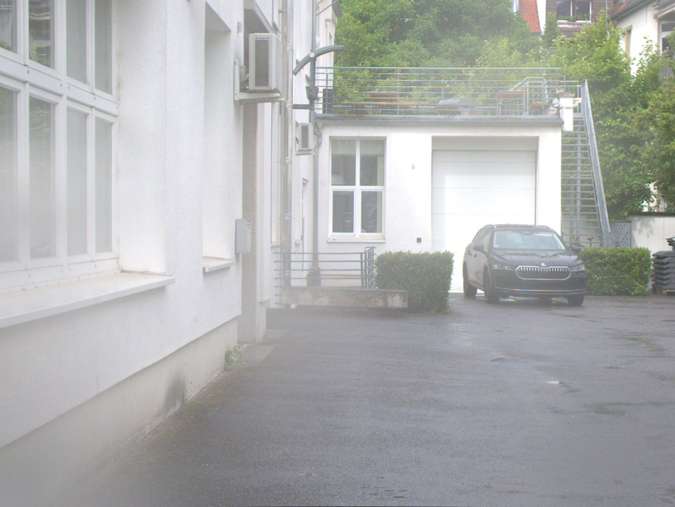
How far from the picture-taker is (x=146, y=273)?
9731 mm

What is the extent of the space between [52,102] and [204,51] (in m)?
3.32

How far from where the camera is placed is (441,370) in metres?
14.5

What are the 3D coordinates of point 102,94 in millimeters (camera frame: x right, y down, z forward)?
(-1451, -971, 8916)

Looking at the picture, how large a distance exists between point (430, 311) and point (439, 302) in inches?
35.6

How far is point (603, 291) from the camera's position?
102 feet

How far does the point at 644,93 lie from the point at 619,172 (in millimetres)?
3041

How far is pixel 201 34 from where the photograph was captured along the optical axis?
10.7 metres

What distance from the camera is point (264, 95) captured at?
13.3 metres

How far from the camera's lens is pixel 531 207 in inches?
1330

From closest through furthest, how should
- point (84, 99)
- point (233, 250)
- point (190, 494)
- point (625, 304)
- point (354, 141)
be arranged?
point (190, 494) → point (84, 99) → point (233, 250) → point (625, 304) → point (354, 141)

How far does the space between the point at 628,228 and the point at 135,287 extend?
117ft

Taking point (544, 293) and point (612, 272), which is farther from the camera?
point (612, 272)

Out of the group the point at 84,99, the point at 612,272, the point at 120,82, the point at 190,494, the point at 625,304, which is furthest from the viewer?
the point at 612,272

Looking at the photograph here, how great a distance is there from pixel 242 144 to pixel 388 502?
6423 millimetres

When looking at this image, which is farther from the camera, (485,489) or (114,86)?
(114,86)

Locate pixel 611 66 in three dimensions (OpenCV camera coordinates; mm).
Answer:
(8366, -5674, 44033)

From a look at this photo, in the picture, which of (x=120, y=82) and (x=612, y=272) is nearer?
(x=120, y=82)

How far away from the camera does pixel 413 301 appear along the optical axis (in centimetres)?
2187

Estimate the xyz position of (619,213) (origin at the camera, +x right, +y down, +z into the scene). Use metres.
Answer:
(7.20, -1.02, 36.90)

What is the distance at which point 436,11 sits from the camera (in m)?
63.5

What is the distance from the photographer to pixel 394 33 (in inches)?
2384

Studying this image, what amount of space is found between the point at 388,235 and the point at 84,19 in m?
24.2
